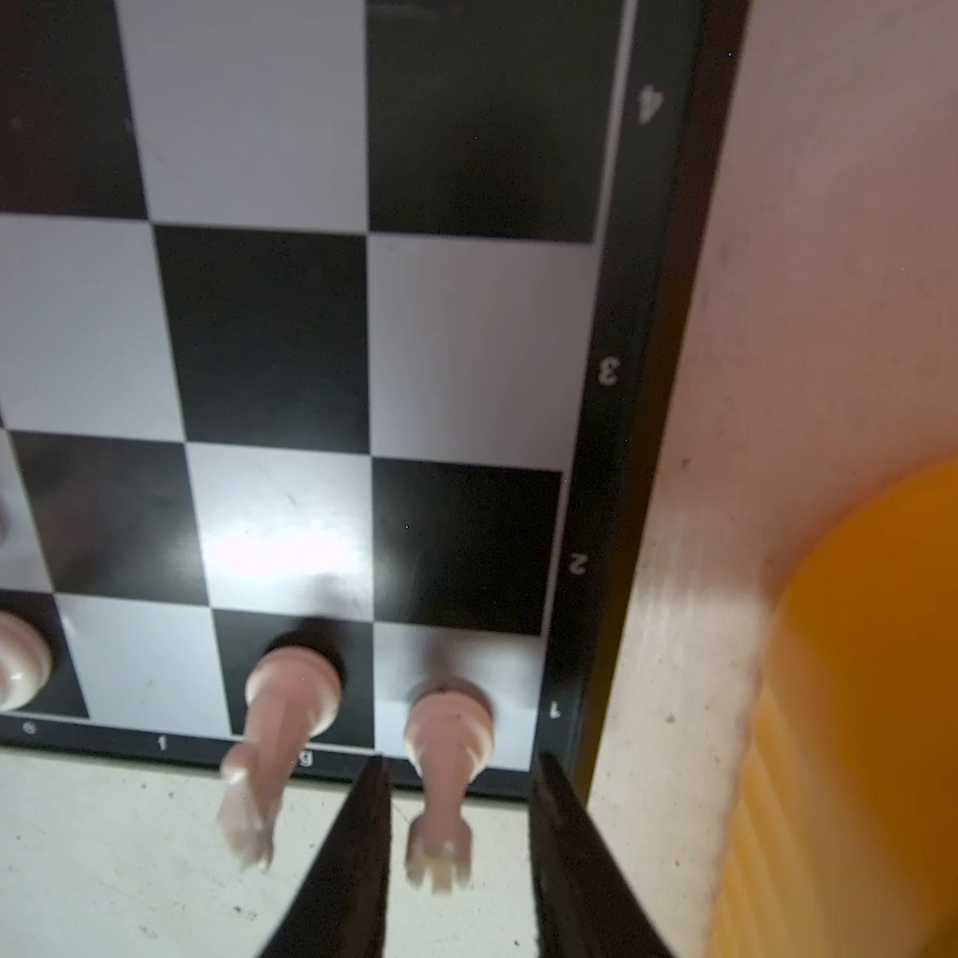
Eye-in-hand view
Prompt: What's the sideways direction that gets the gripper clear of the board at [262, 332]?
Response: right

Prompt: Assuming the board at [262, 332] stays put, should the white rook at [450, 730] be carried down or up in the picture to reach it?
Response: up

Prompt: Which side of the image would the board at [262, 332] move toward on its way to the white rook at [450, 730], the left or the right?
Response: right

